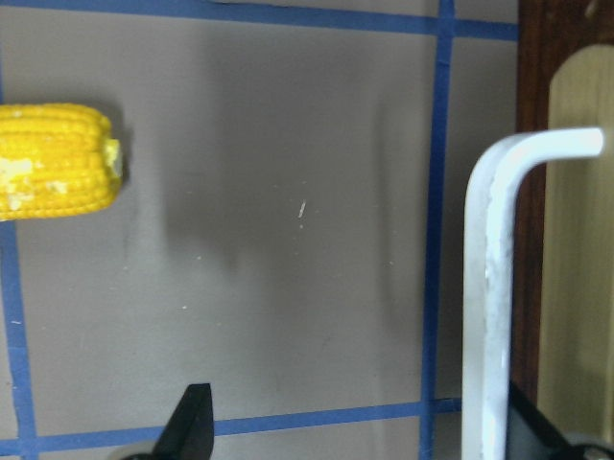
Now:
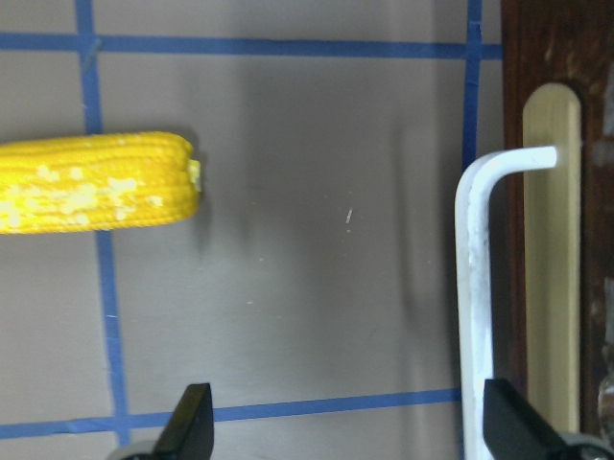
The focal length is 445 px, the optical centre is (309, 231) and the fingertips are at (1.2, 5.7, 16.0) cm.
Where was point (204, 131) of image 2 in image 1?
[131, 106]
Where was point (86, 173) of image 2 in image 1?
out of view
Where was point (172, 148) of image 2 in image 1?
[81, 123]
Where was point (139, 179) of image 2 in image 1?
[37, 160]
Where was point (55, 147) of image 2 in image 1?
out of view
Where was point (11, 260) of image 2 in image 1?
out of view
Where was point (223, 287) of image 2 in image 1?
[151, 289]
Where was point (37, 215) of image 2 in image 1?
out of view
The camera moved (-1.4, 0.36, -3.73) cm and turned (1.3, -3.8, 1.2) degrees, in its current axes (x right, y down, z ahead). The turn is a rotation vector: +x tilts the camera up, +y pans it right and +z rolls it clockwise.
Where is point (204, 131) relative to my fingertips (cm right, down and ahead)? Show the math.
In image 1: (131, 106)
Lens distortion: small
Corrected for the turn = (131, 106) rotated by (-1.3, 3.8, -1.2) degrees = (163, 123)
Disparity in x = 163 - 204 = -41 px
Pixels from centre = 163 - 309 = -146 px
Depth = (focal length × move right - pixels from centre × move ahead) / disparity = (445 × (-1.4) - (-146) × (-3.73)) / (-41) = (-623 - 544.58) / (-41) = -1167.58 / (-41) = 28.5 cm
Right of the camera = (x - centre x) × depth / focal length = (204 - 309) × 28.5 / 445 = -6.7 cm
Down from the camera = (y - centre y) × depth / focal length = (131 - 231) × 28.5 / 445 = -6.4 cm
From the fingertips = (right, down, depth) - fingertips = (-6.7, -6.4, 28.5) - (1.2, 5.7, 16.0) = (-7.9, -12.1, 12.5) cm
Would the fingertips close on that exact spot? no
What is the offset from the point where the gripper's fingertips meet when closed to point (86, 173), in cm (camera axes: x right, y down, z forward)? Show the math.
In image 1: out of view, so can't triangulate
Depth ≈ 22.8 cm
Right of the camera = (x - centre x) × depth / focal length = (86 - 309) × 22.8 / 445 = -11.4 cm
Down from the camera = (y - centre y) × depth / focal length = (173 - 231) × 22.8 / 445 = -3.0 cm
From the fingertips = (right, down, depth) - fingertips = (-11.4, -3.0, 22.8) - (1.2, 5.7, 16.0) = (-12.6, -8.7, 6.8) cm
Would the fingertips close on that exact spot? no
